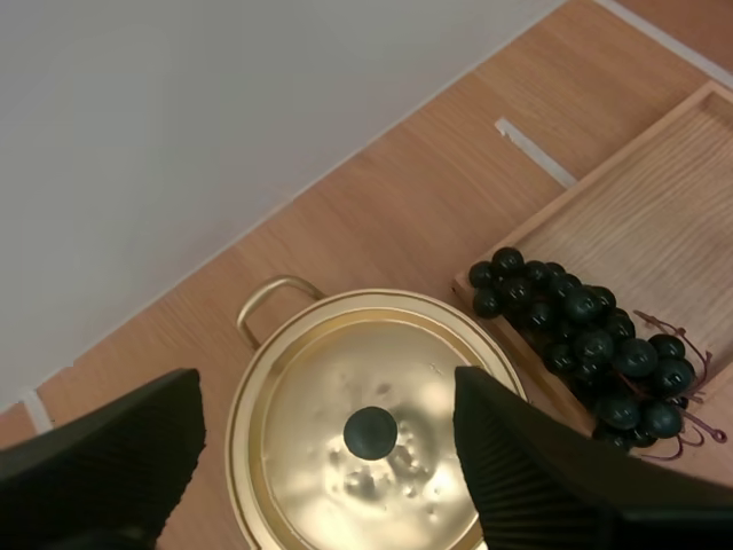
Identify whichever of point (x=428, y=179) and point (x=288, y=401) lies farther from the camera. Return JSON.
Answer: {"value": "point (x=428, y=179)"}
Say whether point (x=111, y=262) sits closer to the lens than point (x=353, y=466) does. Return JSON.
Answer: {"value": false}
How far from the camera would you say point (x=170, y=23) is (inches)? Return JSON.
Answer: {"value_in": 8.4}
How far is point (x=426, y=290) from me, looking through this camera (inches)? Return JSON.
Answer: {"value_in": 13.6}
